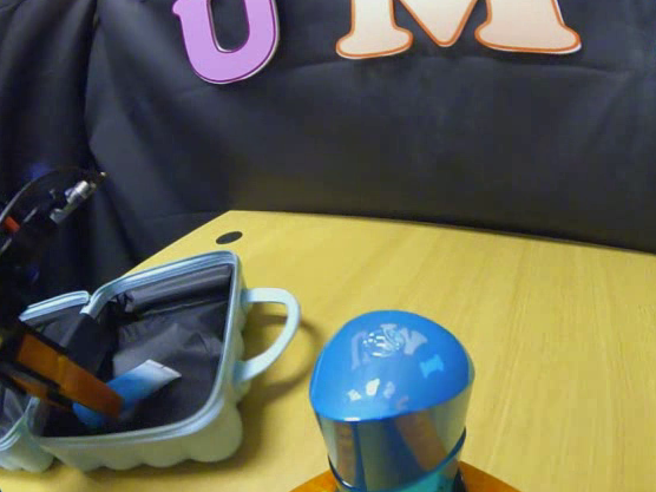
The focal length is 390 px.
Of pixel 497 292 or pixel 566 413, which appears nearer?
pixel 566 413

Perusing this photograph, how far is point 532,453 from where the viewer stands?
221 millimetres

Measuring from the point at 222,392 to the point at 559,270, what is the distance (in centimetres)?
46.6

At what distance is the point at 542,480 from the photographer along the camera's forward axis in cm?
19.4

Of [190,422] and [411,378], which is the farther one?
[190,422]

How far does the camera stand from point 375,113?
602 mm

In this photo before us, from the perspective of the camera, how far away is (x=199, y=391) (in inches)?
13.80

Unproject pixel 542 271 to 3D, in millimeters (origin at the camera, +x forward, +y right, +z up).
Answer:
(468, 297, -32)

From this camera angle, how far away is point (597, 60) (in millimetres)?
384

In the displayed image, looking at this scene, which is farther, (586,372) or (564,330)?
(564,330)

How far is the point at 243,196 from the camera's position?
85.2 cm

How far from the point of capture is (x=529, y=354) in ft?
1.08

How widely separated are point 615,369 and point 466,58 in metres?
0.52

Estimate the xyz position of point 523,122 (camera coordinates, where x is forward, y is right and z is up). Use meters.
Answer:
(0.491, 0.278, 0.226)

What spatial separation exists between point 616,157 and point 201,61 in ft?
2.62

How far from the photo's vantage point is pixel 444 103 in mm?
538

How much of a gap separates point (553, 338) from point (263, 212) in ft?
2.26
